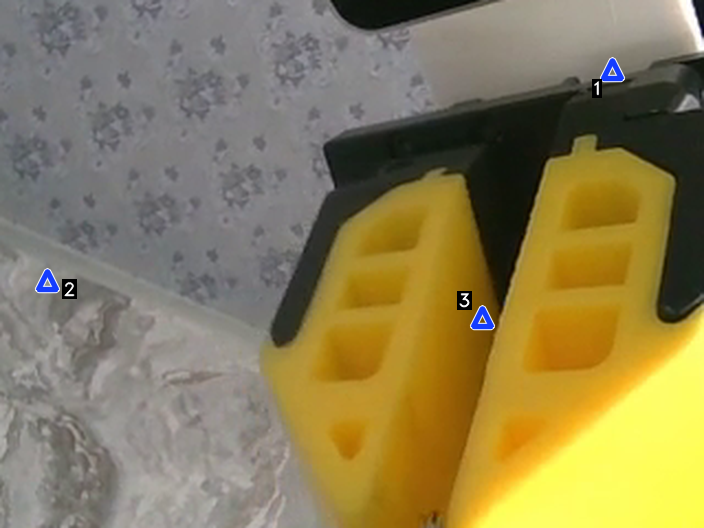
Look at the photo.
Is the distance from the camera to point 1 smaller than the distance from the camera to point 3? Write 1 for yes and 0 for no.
0

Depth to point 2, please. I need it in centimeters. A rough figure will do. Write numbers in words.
Seventy-one centimetres.

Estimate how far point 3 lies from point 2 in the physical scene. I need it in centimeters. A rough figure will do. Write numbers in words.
Sixty-four centimetres.

